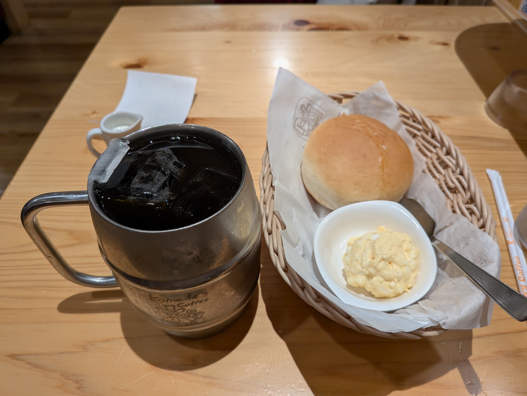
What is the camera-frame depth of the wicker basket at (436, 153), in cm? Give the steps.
Opposite edges: (358, 91), (358, 331)
True span across the view ≈ 19.2 cm
Apparent span = 331 − 91 = 240 px
Focal length ≈ 370 px
Depth = focal length × true span / apparent span = 370 × 19.2 / 240 = 29.6 cm
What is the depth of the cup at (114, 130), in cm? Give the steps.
Opposite edges: (89, 150), (141, 114)
True span across the view ≈ 6.1 cm
Apparent span = √((141 − 89)² + (150 − 114)²) = 63 px
Depth = focal length × true span / apparent span = 370 × 6.1 / 63 = 35.8 cm
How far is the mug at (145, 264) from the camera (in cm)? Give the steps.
Opposite edges: (21, 222), (261, 222)
True span across the view ≈ 15.3 cm
Apparent span = 261 − 21 = 240 px
Depth = focal length × true span / apparent span = 370 × 15.3 / 240 = 23.6 cm
